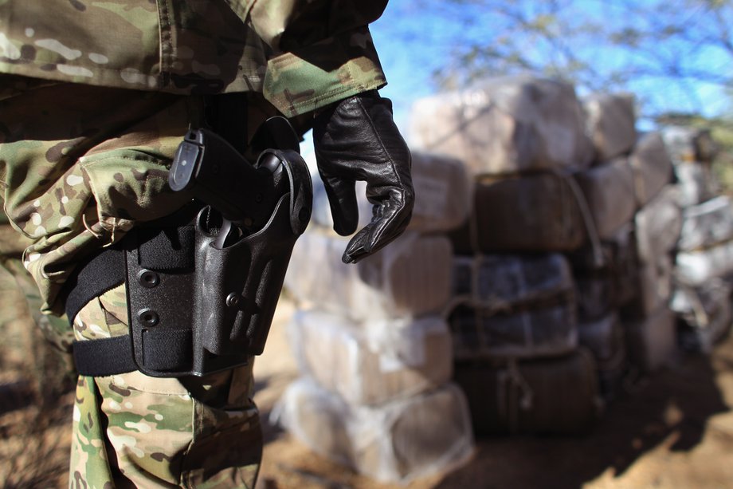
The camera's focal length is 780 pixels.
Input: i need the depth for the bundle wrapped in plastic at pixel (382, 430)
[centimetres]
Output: 171
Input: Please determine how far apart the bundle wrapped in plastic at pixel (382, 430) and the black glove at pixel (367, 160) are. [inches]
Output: 36
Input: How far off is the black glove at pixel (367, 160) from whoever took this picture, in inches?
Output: 38
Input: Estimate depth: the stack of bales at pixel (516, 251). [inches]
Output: 80
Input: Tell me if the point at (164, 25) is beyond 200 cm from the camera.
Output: no
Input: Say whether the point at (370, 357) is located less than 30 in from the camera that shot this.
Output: no
